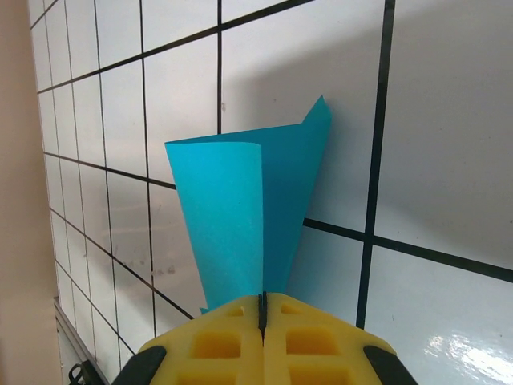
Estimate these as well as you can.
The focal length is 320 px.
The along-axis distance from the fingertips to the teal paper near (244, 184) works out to 32 mm.
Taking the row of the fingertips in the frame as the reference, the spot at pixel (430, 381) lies below it.
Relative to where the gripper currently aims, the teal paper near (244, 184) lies 6 mm left and 27 mm up.
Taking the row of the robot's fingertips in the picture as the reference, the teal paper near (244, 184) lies above it.
